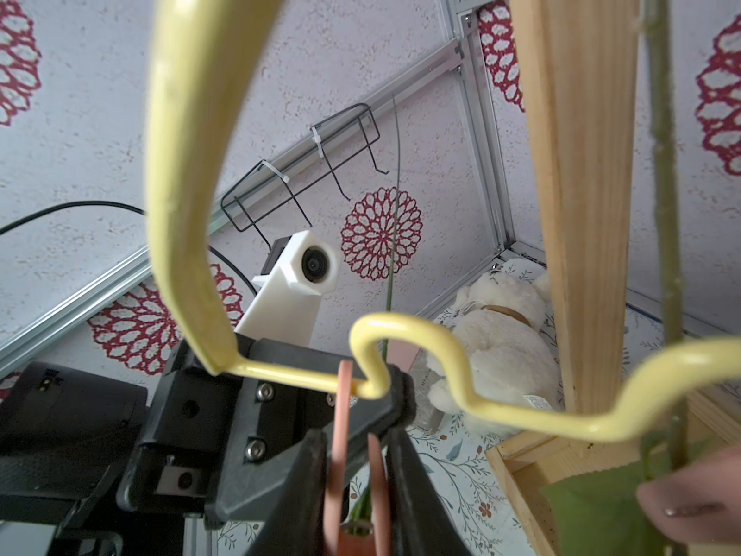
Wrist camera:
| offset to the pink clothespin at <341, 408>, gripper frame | left by 0.5 cm, up by 1.7 cm, back by 0.0 cm |
